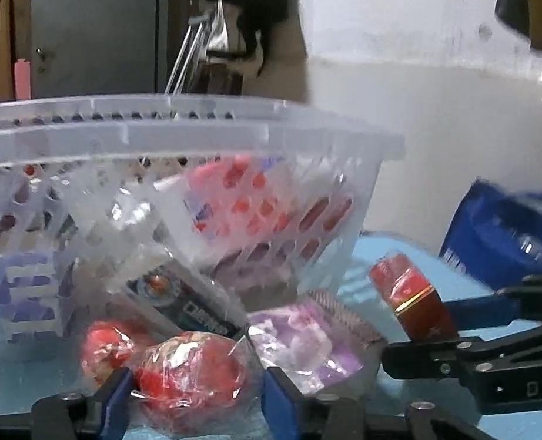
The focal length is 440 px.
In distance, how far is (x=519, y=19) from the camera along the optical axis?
0.475 meters

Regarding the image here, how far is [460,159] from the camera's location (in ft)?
2.704

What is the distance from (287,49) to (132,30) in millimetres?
1546

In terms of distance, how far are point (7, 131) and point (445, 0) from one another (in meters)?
0.905

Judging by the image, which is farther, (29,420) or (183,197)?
(183,197)

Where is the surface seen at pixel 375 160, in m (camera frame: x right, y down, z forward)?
(0.058, -0.034, 0.239)

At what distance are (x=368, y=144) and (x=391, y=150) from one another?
20 mm

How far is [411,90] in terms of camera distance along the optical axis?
917 millimetres

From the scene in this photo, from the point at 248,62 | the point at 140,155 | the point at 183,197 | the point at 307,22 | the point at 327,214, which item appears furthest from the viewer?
the point at 248,62

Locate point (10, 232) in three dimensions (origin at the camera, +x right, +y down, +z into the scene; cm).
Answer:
(-11.8, 0.3, 17.6)

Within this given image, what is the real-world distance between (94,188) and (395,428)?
15.8cm

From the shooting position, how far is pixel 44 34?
6.972ft

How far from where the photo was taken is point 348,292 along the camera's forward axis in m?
0.341

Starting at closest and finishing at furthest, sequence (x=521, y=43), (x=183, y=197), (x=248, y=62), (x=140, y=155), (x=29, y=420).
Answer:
(x=29, y=420) < (x=140, y=155) < (x=183, y=197) < (x=521, y=43) < (x=248, y=62)

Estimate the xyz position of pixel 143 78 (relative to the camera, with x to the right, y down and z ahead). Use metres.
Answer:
(-0.760, -0.904, 2.561)

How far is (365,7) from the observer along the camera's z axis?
997mm

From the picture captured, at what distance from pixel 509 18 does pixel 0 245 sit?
0.629 metres

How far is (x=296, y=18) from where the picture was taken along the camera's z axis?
1.246 metres

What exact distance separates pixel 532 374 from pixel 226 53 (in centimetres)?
139.6

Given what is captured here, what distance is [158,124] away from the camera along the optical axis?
0.180 meters

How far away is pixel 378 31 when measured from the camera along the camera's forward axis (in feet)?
3.204

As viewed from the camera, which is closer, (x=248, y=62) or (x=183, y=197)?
(x=183, y=197)

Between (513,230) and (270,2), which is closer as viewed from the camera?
(513,230)
